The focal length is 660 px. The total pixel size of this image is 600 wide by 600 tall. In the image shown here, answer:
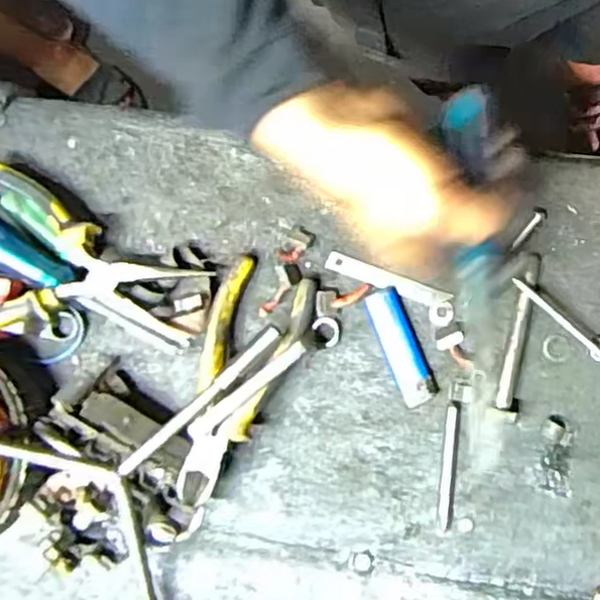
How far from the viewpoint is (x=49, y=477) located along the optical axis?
0.491 meters

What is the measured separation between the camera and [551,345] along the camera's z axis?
0.437m

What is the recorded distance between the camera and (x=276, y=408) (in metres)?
0.485

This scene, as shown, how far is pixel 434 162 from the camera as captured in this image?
0.997 ft

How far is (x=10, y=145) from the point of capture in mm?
539

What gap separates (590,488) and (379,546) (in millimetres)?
141

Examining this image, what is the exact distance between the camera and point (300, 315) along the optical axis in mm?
466

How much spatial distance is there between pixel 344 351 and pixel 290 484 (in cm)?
9.2

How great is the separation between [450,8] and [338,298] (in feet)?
0.847

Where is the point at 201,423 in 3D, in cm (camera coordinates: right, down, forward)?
(-5.6, 7.2, 46.5)

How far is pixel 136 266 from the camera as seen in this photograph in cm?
49.3

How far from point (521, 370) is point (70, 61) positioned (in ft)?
3.786

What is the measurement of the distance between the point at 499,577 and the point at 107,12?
40.3cm

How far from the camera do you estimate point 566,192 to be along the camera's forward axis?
42.8 cm

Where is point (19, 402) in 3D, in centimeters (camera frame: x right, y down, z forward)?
(-16.8, 5.7, 48.4)

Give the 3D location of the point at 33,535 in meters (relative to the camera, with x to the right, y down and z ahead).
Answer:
(-0.164, 0.145, 0.518)

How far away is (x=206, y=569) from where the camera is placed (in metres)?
0.489

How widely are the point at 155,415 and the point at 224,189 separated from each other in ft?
0.528
